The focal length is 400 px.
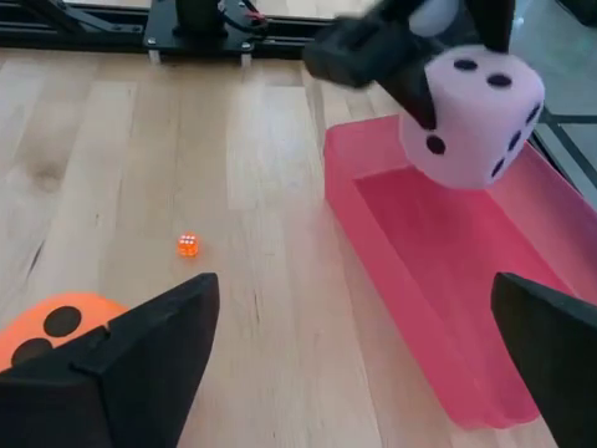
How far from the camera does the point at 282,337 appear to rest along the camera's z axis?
297 millimetres

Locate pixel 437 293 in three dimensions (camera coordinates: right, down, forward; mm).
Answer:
(116, 57, 330)

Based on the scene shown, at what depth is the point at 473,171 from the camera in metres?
0.287

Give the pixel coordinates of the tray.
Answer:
[486,286]

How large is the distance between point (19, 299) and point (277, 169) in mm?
231

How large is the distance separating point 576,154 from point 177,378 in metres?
2.201

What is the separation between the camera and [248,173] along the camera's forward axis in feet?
1.291

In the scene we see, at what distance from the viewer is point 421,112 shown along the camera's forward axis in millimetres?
269

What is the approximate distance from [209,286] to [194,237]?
0.241 meters

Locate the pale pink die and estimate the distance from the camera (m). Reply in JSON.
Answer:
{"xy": [480, 118], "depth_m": 0.255}

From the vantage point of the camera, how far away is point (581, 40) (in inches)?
99.62

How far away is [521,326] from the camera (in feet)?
0.298

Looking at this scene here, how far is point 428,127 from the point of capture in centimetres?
28.0

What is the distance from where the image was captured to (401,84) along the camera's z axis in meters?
0.247

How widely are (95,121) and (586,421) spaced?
453 millimetres

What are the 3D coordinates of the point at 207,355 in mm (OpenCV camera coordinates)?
(-22, 32, 101)

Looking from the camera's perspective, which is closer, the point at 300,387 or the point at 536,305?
the point at 536,305

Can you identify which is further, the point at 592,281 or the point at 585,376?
the point at 592,281

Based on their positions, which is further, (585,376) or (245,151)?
(245,151)
